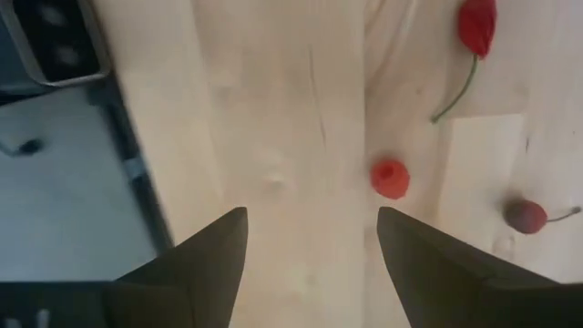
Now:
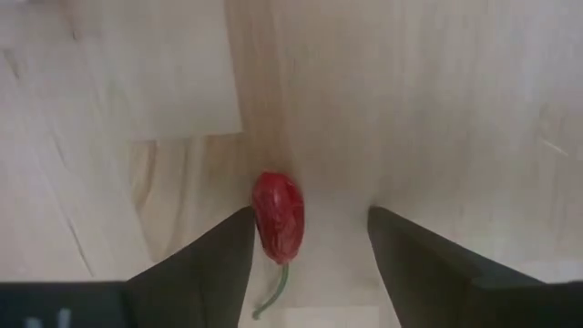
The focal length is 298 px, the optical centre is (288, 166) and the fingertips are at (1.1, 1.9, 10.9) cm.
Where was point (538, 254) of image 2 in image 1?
out of view
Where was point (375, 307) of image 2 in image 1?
[521, 115]
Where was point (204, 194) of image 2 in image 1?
[418, 18]
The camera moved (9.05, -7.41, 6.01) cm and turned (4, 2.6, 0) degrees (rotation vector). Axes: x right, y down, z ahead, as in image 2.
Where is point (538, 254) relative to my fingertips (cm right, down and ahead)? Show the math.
Same point in image 1: out of view, so can't triangulate
Estimated depth ≈ 10.7 cm
Right of the camera = (x − centre x) × depth ÷ focal length = (538 − 288) × 10.7 ÷ 298 = 9.0 cm
Down from the camera = (y − centre y) × depth ÷ focal length = (254 − 166) × 10.7 ÷ 298 = 3.2 cm
From the fingertips = (right, down, depth) − fingertips = (9.0, 3.2, 10.7) − (1.1, 1.9, 10.9) = (7.9, 1.3, -0.2) cm
Between the fingers? no
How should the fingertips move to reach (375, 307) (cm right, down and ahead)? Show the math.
Same point in image 1: (521, 115)
Lens distortion: small
Without the rotation = (521, 115) rotated by (-4, -2.6, 0) degrees = (498, 138)
Shift in y = 138 − 307 = -169 px
Pixels from centre = 138 − 166 = -28 px
Depth = (focal length × move down − pixels from centre × move ahead) ÷ shift = (298 × (-7.41) − (-28) × 6.01) ÷ (-169) = (-2208.18 − (-168.28)) ÷ (-169) = -2039.9 ÷ (-169) = 12.1 cm
Right of the camera = (x − centre x) × depth ÷ focal length = (375 − 288) × 12.1 ÷ 298 = 3.5 cm
Down from the camera = (y − centre y) × depth ÷ focal length = (307 − 166) × 12.1 ÷ 298 = 5.7 cm
From the fingertips = (right, down, depth) − fingertips = (3.5, 5.7, 12.1) − (1.1, 1.9, 10.9) = (2.4, 3.8, 1.2) cm
Between the fingers? no
